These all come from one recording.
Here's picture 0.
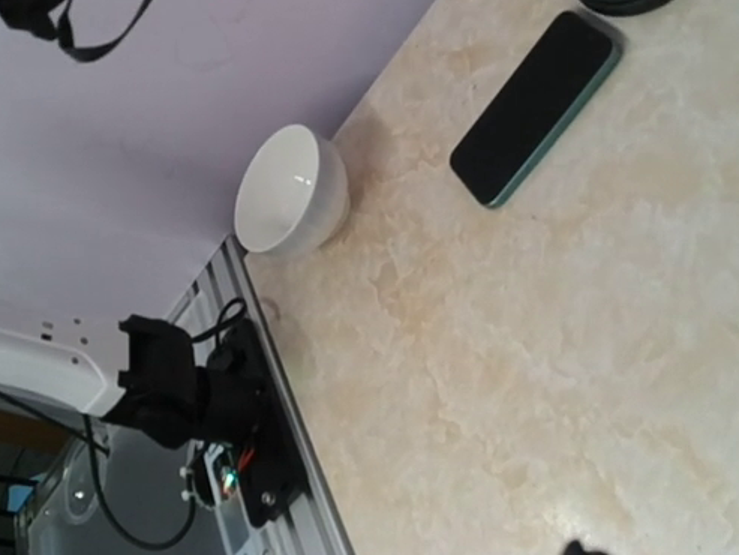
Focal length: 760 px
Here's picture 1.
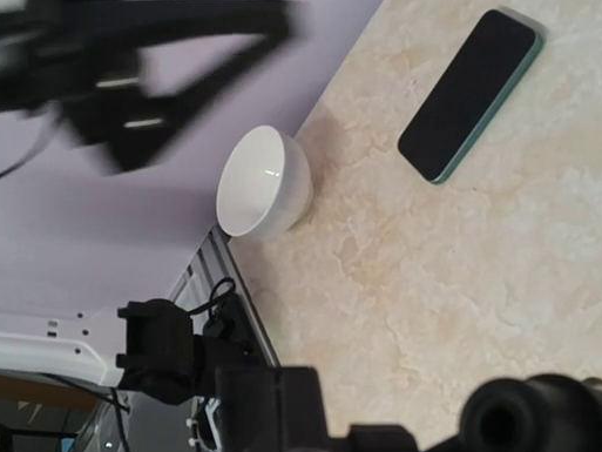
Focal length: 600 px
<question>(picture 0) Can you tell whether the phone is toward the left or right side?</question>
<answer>right</answer>
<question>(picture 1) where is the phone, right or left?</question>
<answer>right</answer>
